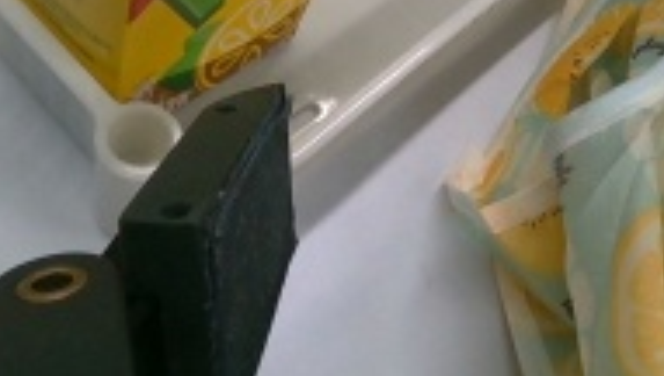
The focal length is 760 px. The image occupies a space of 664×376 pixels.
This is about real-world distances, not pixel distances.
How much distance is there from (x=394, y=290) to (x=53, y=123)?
0.308ft

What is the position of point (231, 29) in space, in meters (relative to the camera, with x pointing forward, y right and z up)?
(0.179, -0.023, 0.037)

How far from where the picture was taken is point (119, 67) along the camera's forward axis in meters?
0.154

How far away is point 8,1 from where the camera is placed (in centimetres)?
15.6

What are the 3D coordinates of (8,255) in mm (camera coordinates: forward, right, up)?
(178, -71, -15)

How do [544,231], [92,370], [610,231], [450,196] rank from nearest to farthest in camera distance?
[92,370]
[610,231]
[544,231]
[450,196]

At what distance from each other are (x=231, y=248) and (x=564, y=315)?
12.3cm

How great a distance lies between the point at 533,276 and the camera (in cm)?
18.1

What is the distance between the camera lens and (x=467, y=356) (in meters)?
0.197

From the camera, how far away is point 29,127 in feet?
0.621

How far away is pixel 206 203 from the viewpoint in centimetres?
7.6

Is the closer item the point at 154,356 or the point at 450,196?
the point at 154,356

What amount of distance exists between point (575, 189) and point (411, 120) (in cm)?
7.1

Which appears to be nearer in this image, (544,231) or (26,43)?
(26,43)

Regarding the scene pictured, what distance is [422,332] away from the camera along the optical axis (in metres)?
0.196

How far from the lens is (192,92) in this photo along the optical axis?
19.3 cm

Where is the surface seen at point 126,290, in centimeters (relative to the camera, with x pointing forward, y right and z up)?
(7.6, -1.9, -1.0)

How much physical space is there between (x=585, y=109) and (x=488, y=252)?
56 millimetres

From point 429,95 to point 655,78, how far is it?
75mm

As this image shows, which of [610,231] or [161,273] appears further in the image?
[610,231]

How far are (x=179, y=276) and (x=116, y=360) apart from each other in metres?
0.013

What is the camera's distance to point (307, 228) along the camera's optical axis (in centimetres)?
19.9

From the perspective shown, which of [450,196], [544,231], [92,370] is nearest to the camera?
[92,370]
